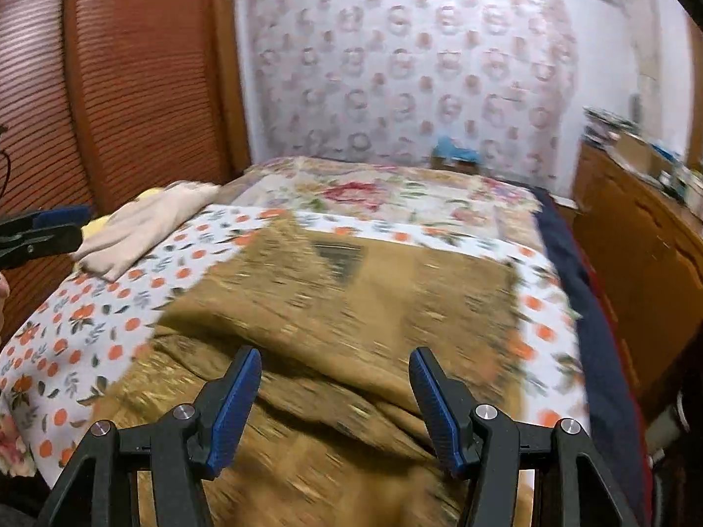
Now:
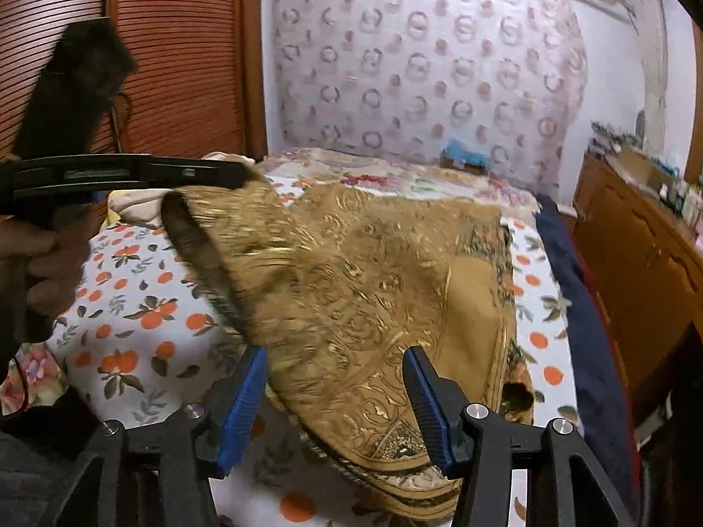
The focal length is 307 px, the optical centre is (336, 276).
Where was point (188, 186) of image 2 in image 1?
moved
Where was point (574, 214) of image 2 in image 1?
[573, 206]
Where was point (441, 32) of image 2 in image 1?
[423, 25]
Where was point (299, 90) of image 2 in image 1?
[281, 96]
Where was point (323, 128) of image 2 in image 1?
[308, 133]
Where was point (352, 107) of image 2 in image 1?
[336, 109]
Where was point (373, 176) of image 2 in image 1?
[361, 183]
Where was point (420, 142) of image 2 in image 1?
[408, 141]
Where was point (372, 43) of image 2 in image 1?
[353, 41]
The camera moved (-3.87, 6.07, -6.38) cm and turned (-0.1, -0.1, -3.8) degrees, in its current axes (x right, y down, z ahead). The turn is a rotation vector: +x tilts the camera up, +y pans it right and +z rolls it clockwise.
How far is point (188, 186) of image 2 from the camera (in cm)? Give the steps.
Match in image 1: it moved, so can't triangulate
Estimated depth ≈ 15.1 cm
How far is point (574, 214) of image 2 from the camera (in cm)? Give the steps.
Match in image 1: (573, 206)
Lens distortion: too large to triangulate
Estimated depth ≈ 158.7 cm
